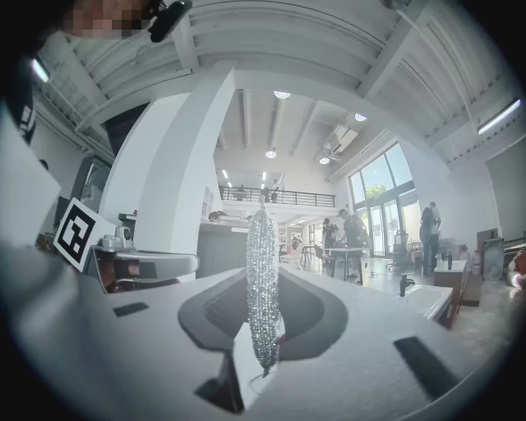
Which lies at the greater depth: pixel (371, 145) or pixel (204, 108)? Pixel (371, 145).
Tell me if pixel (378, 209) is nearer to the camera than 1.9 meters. No.
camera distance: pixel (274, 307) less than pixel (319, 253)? Yes.
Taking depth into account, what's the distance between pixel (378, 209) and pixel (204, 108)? 5.58 meters.
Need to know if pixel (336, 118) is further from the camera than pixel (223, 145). No.
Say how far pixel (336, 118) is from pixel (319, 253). 4.79 meters.
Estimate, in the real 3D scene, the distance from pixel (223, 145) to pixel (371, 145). 6.72 meters.
